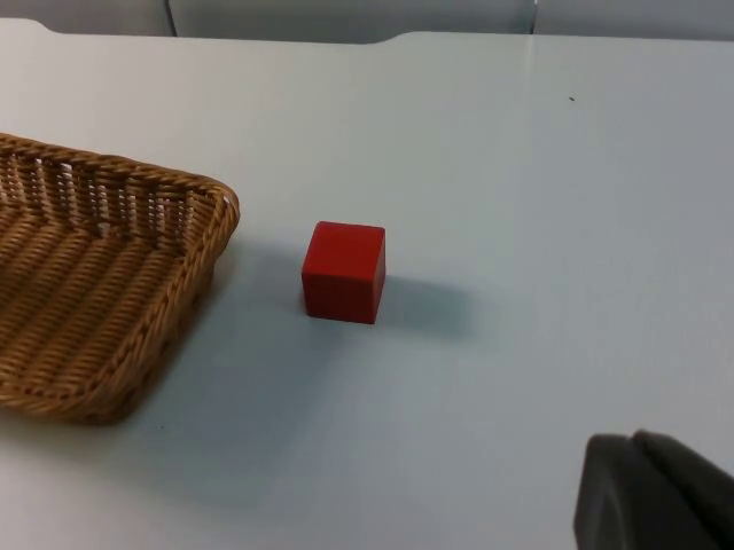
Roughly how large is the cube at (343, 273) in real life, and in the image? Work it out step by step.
Physical span ≈ 6.8 cm
Opposite edges: (338, 319), (349, 224)
Span in pixels = √((349 − 338)² + (319 − 224)²) = 96 px
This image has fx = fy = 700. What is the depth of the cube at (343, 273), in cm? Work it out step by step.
Depth = focal length × physical span ÷ span in pixels = 700 × 6.8 ÷ 96 = 49.6 cm
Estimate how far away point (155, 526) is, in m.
0.40
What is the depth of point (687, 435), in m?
0.43
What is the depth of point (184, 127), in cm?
64.8
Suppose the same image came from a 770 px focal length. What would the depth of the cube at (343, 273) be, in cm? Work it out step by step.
Depth = focal length × physical span ÷ span in pixels = 770 × 6.8 ÷ 96 = 54.5 cm
